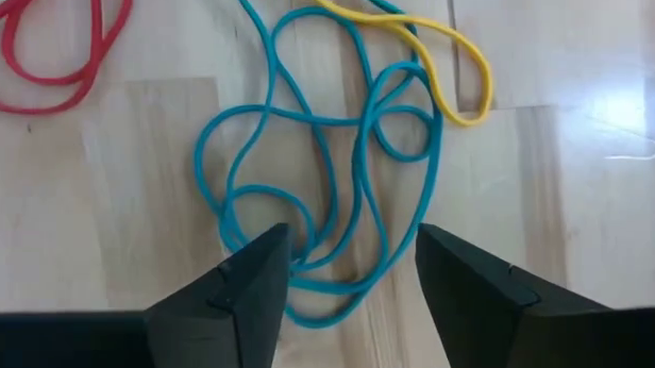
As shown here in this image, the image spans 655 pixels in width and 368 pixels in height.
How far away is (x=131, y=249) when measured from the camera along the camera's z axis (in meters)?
0.117

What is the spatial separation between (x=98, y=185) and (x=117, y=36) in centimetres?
4.9

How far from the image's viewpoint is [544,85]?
5.60 inches

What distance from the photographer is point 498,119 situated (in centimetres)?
13.9

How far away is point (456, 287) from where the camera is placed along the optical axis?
0.081 metres

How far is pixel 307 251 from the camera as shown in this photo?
0.418ft

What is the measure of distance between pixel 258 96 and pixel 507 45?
0.330ft

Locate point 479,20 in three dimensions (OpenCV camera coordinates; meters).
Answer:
(0.060, -0.064, 0.135)

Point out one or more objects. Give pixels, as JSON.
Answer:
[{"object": "looped teal band", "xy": [308, 253]}]

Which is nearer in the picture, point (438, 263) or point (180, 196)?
point (438, 263)

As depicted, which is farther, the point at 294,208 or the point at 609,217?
the point at 609,217

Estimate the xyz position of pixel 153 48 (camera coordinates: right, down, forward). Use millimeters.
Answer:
(-58, -45, 115)

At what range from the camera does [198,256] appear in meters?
0.121

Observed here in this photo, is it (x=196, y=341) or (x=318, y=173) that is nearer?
(x=196, y=341)

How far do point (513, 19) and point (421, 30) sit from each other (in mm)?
40

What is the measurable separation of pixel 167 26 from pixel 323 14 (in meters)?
0.053

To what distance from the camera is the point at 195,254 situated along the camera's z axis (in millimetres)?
121

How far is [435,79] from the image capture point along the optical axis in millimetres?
130
